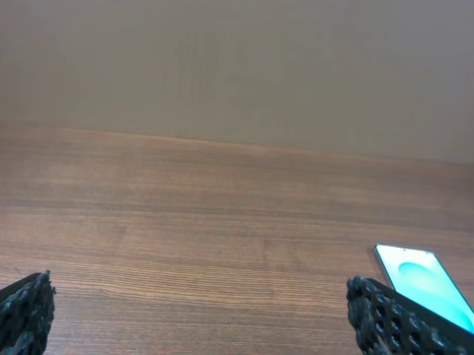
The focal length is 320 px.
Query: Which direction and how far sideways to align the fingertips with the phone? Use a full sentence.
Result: In the left-right direction, the phone is displaced from the claw by 22.6cm to the right.
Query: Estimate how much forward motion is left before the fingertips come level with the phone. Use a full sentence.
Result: The remaining forward travel before the fingers are even with the phone is 18.7cm.
